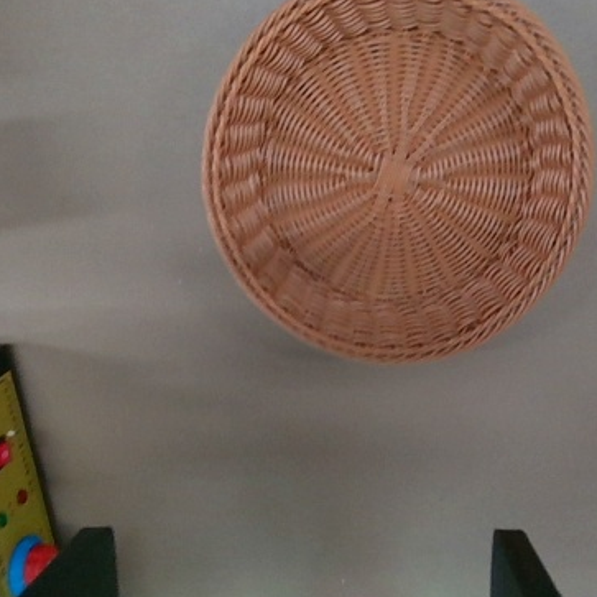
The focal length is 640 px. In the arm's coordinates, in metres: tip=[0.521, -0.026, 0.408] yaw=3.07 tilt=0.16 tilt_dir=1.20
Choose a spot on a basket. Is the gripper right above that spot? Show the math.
Basket: at (397, 157)
Spot straight below the gripper: (360, 250)
Gap right in the picture ≈ 0.031 m
Gap up in the picture ≈ 0.076 m
Picture right, in the arm's axes = (cos(yaw), sin(yaw)) = (cos(3.07), sin(3.07)) = (-0.997, 0.072)
Picture up, in the arm's axes = (-sin(yaw), cos(yaw)) = (-0.072, -0.997)
Move = gap right × picture right + gap up × picture up = 0.031 × (-0.997, 0.072) + 0.076 × (-0.072, -0.997) = (-0.036, -0.074) m
New position = tip + move = (0.521, -0.026) + (-0.036, -0.074) = (0.485, -0.100) m
Distance to move = √((-0.036)² + (-0.074)²) = 0.082 m
Lined up (within 0.02 m)? 0.082 ≥ 0.02, so no
